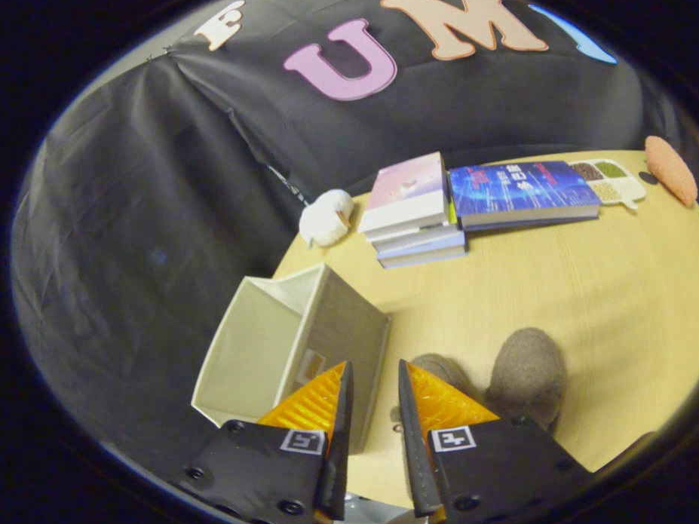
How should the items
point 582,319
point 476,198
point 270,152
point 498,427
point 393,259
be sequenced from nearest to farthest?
point 498,427
point 582,319
point 476,198
point 393,259
point 270,152

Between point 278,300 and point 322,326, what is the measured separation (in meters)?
0.21

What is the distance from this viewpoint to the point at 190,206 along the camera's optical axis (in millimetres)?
644

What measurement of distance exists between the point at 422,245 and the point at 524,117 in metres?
0.53

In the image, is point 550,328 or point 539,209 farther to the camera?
point 539,209

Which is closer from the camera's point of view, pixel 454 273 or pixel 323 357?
pixel 323 357

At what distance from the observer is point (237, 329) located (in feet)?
1.16

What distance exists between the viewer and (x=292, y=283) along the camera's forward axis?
1.012 feet

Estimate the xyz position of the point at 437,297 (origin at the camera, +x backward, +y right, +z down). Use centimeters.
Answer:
(-35.4, 13.3, 6.1)

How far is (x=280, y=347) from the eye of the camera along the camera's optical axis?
1.325 feet

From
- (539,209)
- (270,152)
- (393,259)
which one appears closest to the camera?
(539,209)

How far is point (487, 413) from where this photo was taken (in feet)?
0.23

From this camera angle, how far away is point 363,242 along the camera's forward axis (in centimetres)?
56.1

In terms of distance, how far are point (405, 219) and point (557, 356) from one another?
300mm

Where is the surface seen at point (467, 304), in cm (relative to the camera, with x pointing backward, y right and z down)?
(-31.4, 16.5, 6.9)

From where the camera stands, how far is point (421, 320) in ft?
1.13

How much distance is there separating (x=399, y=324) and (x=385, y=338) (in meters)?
0.03

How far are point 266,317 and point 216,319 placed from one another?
404mm

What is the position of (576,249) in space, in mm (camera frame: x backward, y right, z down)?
(-248, 329, -27)

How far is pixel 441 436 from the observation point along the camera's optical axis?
0.06 m

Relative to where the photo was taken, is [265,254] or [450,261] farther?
[265,254]

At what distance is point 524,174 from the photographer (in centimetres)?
34.7

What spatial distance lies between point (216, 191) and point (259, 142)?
10.58 inches
